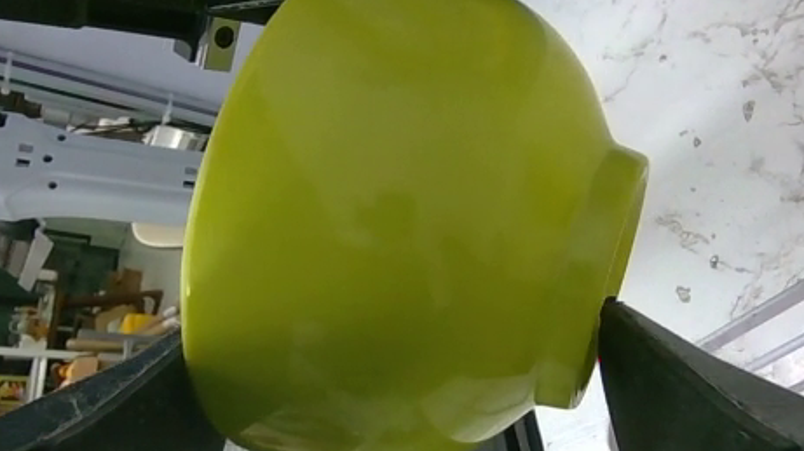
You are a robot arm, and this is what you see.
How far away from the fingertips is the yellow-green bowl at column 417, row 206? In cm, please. I estimate 5.5 centimetres.
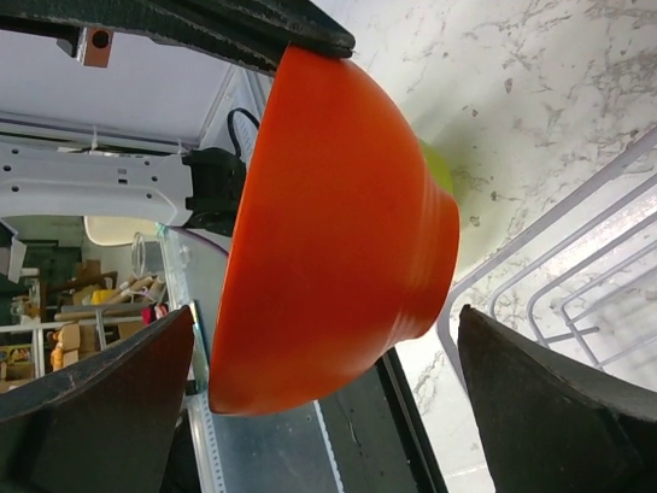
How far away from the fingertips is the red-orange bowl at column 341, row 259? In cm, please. I estimate 5.1 centimetres.
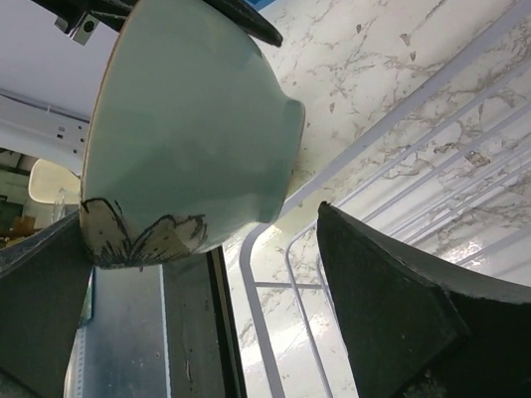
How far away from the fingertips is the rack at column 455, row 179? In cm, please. I estimate 22.2 centimetres.
